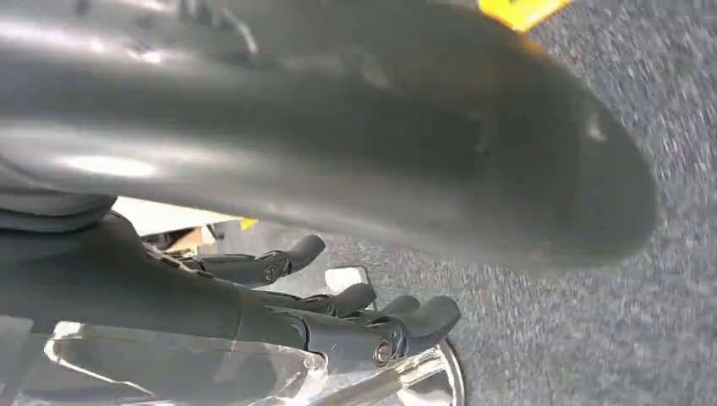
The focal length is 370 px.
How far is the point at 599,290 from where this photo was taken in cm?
58.3

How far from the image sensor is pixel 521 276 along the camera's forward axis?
703mm

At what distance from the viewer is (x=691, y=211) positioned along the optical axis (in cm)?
47.1

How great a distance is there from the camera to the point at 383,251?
1.10 m

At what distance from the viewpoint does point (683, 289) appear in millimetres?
490
